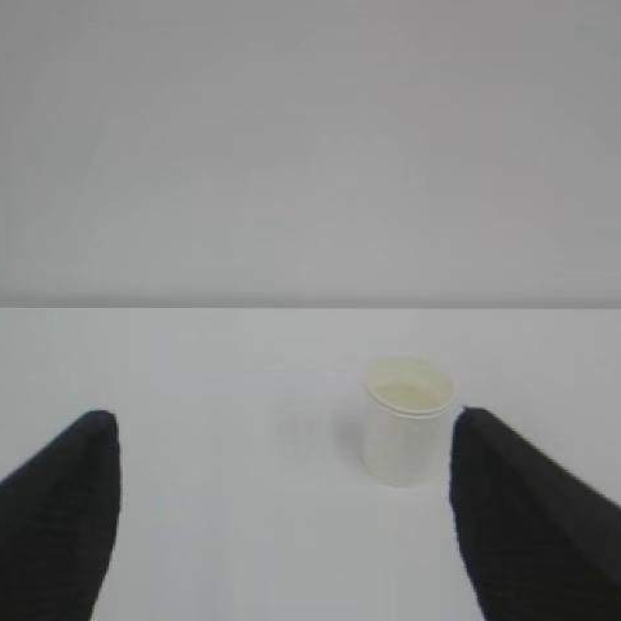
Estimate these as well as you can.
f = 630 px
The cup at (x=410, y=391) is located 0.423 m from the end effector's fingertips.
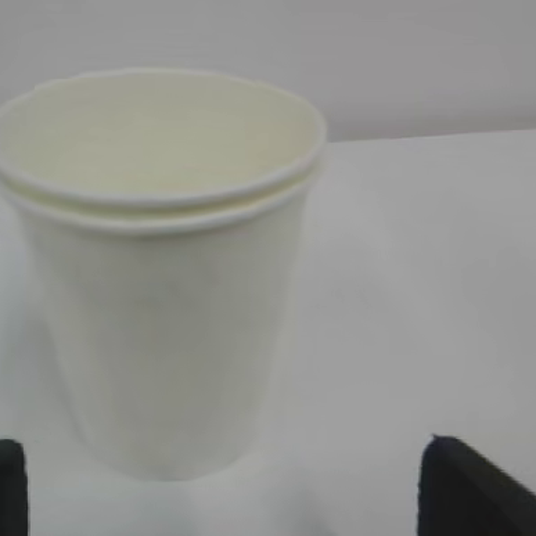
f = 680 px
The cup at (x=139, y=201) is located 0.053 m from the end effector's fingertips.
